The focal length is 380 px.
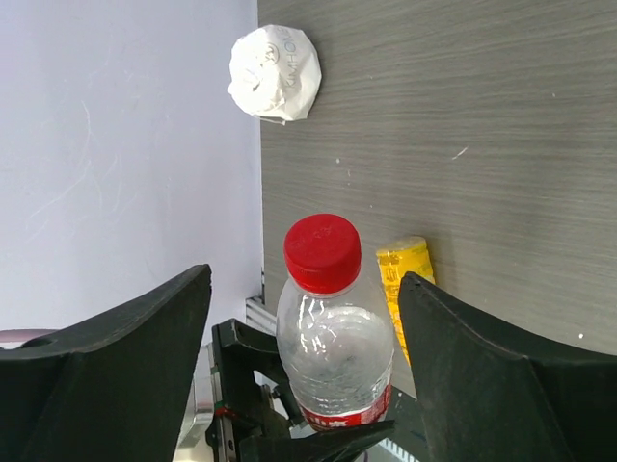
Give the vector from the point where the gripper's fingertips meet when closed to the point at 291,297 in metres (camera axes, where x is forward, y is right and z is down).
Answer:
(0.030, -0.006, 0.014)

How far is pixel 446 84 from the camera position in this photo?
0.459 m

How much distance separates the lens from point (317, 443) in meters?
0.238

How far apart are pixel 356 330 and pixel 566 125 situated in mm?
340

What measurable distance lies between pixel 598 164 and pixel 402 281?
1.108 ft

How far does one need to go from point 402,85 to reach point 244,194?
0.457 m

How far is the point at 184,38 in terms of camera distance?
2.273 feet

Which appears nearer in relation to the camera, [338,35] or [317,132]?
[338,35]

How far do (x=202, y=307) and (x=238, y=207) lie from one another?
2.385 feet

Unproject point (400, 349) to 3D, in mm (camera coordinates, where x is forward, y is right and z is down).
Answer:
(584, 140, 185)

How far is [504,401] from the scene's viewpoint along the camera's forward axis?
2.64 inches

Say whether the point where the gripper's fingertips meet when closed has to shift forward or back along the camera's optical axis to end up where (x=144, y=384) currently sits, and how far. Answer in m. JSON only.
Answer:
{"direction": "back", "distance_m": 0.059}

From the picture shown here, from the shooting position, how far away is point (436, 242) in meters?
0.507

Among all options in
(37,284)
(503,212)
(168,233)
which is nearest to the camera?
(503,212)

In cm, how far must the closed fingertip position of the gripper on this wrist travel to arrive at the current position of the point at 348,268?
1.8

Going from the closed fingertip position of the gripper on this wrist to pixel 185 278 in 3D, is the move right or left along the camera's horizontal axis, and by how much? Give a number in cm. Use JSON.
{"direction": "left", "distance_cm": 3.9}

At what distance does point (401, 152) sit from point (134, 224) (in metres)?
0.502

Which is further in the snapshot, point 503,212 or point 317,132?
point 317,132

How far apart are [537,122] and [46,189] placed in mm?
697

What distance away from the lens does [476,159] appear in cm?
44.9

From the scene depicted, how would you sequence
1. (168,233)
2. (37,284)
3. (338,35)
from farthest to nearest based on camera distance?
1. (168,233)
2. (37,284)
3. (338,35)

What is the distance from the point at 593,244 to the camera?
1.231 feet

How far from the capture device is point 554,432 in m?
0.058

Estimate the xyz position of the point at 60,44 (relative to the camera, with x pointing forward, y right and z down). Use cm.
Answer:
(57.4, -38.3, -28.6)

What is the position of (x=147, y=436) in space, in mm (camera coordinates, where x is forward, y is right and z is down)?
(92, -40, 51)

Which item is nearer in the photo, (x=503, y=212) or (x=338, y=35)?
(x=503, y=212)

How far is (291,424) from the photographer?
301 millimetres
